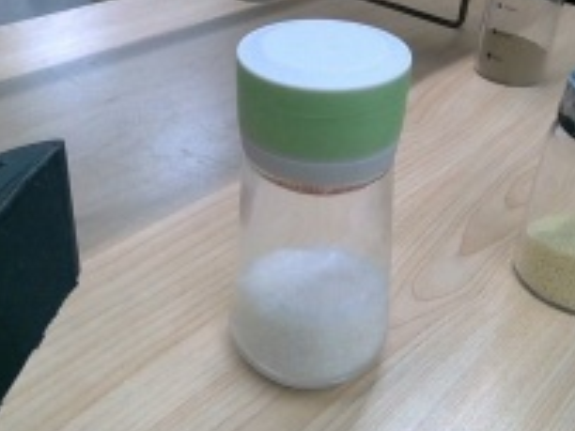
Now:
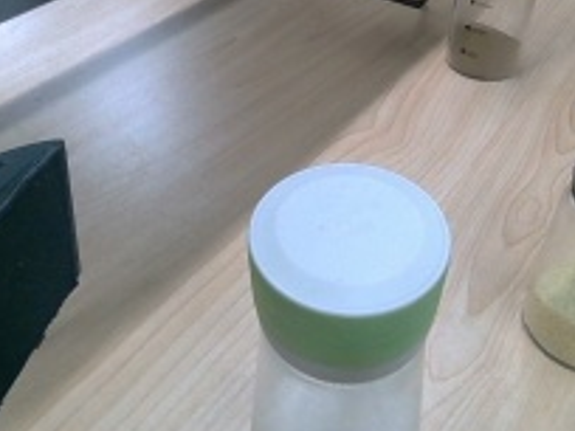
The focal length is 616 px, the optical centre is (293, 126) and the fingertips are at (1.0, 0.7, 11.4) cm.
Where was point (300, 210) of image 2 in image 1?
[283, 36]
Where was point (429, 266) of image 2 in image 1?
[392, 66]
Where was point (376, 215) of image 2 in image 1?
[351, 43]
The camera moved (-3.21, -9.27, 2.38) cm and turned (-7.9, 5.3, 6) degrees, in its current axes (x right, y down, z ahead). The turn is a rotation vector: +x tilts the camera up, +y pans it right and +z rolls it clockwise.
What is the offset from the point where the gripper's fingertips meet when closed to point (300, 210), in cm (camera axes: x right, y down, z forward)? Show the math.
Match in image 1: (283, 36)
Lens distortion: small
Corrected for the turn = (283, 36) rotated by (7.9, -5.3, -6) degrees = (210, -49)
Parallax in y = -49 − 210 = -259 px
Pixels from centre = -49 − 126 = -175 px
Depth = (focal length × move down − pixels from centre × move ahead) ÷ parallax = (616 × (-9.27) − (-175) × 2.38) ÷ (-259) = (-5710.32 − (-416.5)) ÷ (-259) = -5293.82 ÷ (-259) = 20.4 cm
Right of the camera = (x − centre x) × depth ÷ focal length = (300 − 293) × 20.4 ÷ 616 = 0.2 cm
Down from the camera = (y − centre y) × depth ÷ focal length = (210 − 126) × 20.4 ÷ 616 = 2.8 cm
From the fingertips = (right, down, depth) − fingertips = (0.2, 2.8, 20.4) − (1.0, 0.7, 11.4) = (-0.8, 2.1, 9.0) cm
If I closed now, would that point be between the fingertips? no
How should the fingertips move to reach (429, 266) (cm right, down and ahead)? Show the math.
Match in image 1: (392, 66)
Lens distortion: small
Corrected for the turn = (392, 66) rotated by (7.9, -5.3, -6) degrees = (325, -28)
Parallax in y = -28 − 266 = -294 px
Pixels from centre = -28 − 126 = -154 px
Depth = (focal length × move down − pixels from centre × move ahead) ÷ parallax = (616 × (-9.27) − (-154) × 2.38) ÷ (-294) = (-5710.32 − (-366.52)) ÷ (-294) = -5343.8 ÷ (-294) = 18.2 cm
Right of the camera = (x − centre x) × depth ÷ focal length = (429 − 293) × 18.2 ÷ 616 = 4.0 cm
Down from the camera = (y − centre y) × depth ÷ focal length = (266 − 126) × 18.2 ÷ 616 = 4.1 cm
From the fingertips = (right, down, depth) − fingertips = (4.0, 4.1, 18.2) − (1.0, 0.7, 11.4) = (3.0, 3.4, 6.8) cm
If I closed now, would that point be between the fingertips? no
